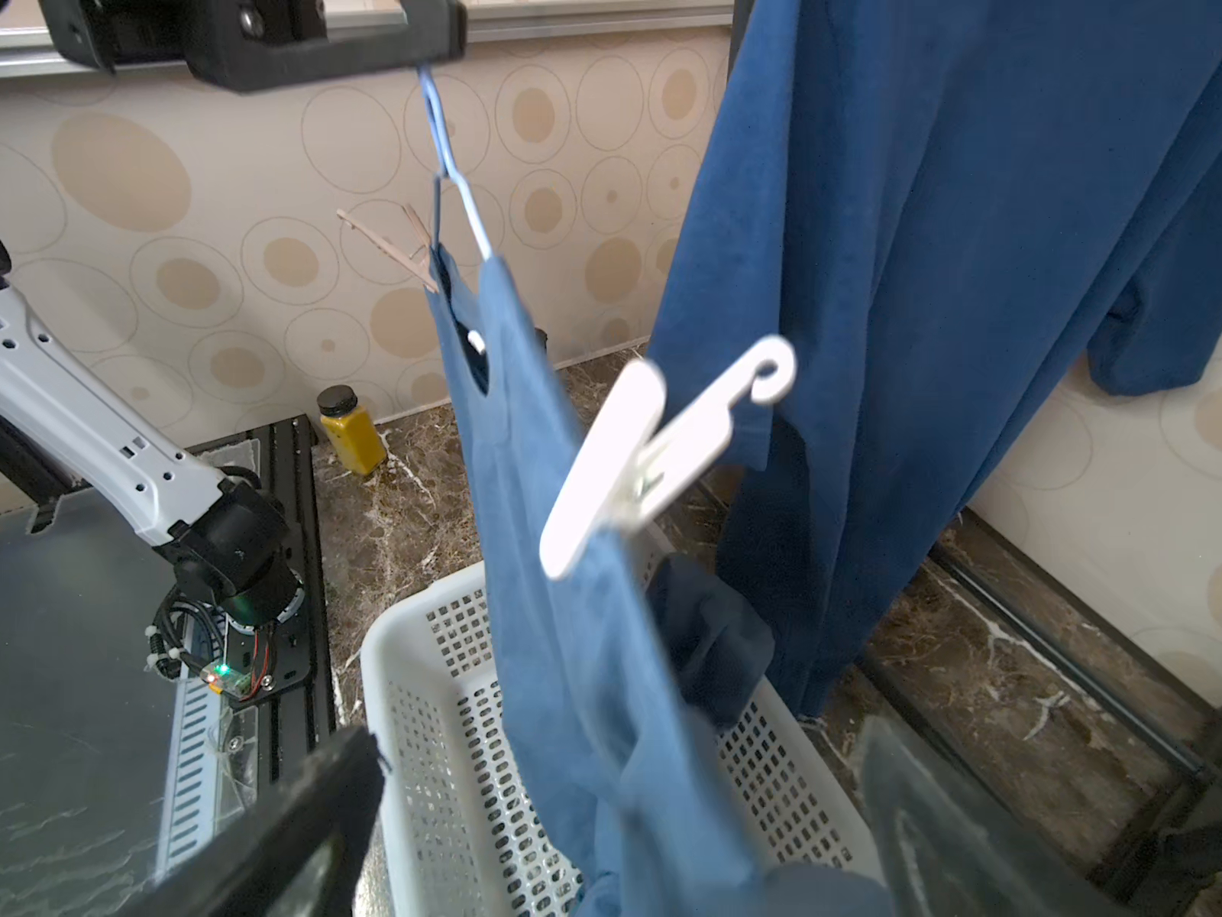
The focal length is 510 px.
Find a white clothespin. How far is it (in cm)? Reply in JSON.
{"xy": [632, 472], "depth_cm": 14.3}
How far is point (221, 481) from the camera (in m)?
0.447
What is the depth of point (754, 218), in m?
0.212
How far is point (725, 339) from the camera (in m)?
0.244
